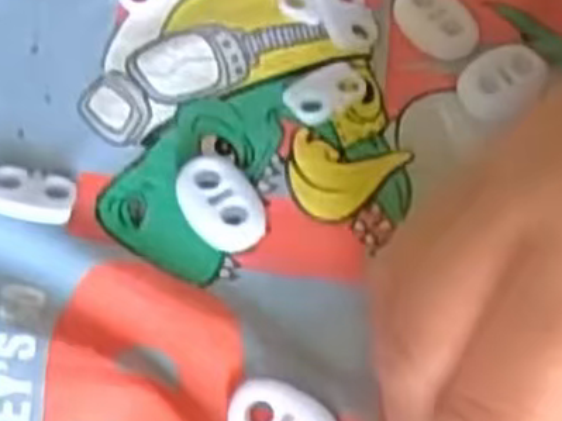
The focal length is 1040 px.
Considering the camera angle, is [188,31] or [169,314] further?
[188,31]

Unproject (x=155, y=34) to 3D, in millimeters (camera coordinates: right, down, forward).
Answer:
(-29, -41, 243)

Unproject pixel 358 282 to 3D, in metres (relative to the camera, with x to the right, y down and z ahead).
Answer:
(0.016, 0.015, 0.216)

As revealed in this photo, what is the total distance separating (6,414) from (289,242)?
0.219ft

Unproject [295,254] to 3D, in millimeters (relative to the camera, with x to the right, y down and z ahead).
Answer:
(3, 9, 219)

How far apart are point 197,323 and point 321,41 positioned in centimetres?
7.8

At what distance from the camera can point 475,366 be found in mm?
152

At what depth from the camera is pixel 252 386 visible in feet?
0.644

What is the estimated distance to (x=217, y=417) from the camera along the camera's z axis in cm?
19.9

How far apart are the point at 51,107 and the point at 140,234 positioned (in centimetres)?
3.8

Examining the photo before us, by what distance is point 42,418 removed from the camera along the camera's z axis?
196 millimetres

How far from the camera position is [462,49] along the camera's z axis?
241 millimetres

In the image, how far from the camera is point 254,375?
0.653 ft

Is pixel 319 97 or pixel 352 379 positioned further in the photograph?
pixel 319 97

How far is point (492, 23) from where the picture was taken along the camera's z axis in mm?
249

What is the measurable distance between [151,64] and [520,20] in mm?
89

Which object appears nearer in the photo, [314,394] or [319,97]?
[314,394]

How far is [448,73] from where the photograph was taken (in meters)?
0.241

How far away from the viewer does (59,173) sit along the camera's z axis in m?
0.221

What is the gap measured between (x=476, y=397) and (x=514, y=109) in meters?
0.101
